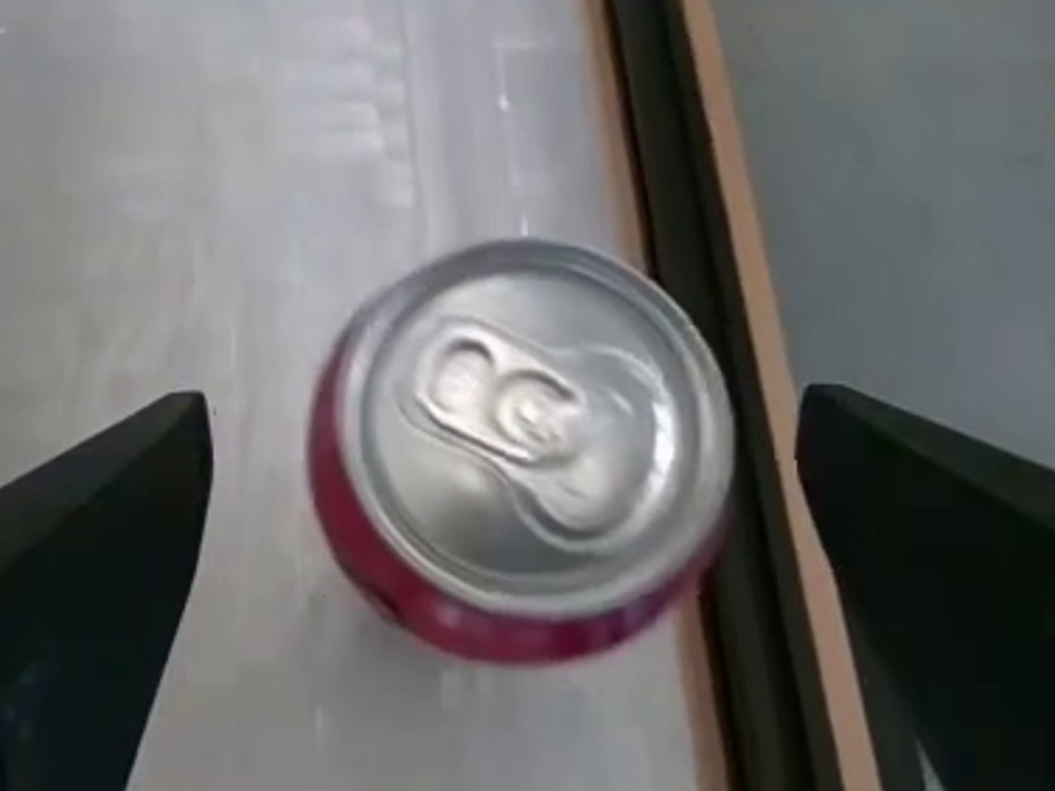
gripper opening for the red Zero can (cm): 6.2
